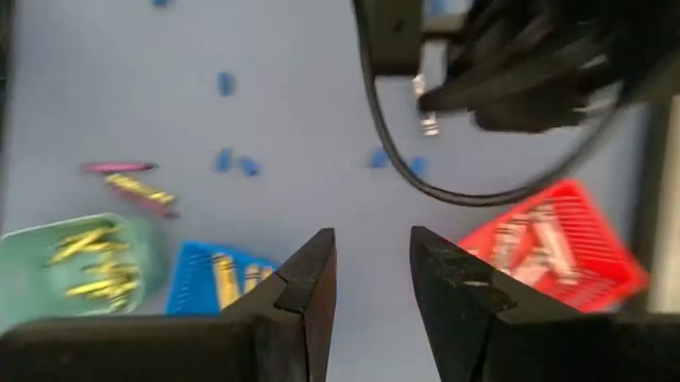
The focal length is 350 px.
<question>From the gripper's fingertips, which is farther away: the yellow crayon located at column 227, row 291 or the pink crayon located at column 107, row 168?</question>
<answer>The pink crayon</answer>
<question>If the red basket located at column 612, row 277 were picked up and set down at the pink crayon located at column 107, row 168, which way would it have moved across the image: left or right?</question>
<answer>Left</answer>
<question>Tell me if the red basket located at column 612, row 277 is up or down from the pink crayon located at column 107, row 168 in this photo.</question>
<answer>Down</answer>
